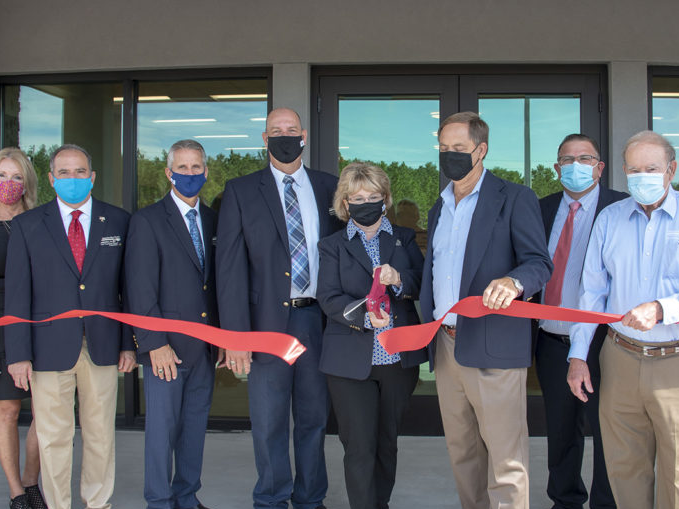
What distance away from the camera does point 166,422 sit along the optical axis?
3749 millimetres

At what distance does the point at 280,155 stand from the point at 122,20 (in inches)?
105

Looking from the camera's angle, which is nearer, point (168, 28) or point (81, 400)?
point (81, 400)

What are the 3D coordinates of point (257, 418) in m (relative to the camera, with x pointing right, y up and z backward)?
(-0.41, -0.82, -3.75)

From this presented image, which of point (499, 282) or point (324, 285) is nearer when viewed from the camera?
point (499, 282)

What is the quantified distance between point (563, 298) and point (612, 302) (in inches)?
20.4

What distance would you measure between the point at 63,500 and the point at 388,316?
6.08 feet

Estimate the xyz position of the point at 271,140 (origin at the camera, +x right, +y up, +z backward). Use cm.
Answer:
(-34, 58, -373)

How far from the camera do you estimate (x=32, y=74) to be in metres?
5.96

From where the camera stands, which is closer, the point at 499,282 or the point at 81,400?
the point at 499,282

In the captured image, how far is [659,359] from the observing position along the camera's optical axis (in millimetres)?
2809

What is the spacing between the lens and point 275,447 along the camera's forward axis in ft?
12.3

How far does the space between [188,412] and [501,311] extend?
181 centimetres

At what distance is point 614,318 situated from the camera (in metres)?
2.88

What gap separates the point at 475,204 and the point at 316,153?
2.49 m

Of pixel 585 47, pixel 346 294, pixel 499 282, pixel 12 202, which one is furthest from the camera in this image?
pixel 585 47

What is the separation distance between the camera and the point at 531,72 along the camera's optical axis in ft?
17.5

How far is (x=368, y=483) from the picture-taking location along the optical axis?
3332mm

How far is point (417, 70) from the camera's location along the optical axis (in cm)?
541

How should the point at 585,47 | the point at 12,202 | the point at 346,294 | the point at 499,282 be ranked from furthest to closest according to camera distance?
1. the point at 585,47
2. the point at 12,202
3. the point at 346,294
4. the point at 499,282

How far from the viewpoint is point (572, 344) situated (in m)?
3.07

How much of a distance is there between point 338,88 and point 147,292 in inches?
99.2

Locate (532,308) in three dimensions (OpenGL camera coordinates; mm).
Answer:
(789, -221, -2933)
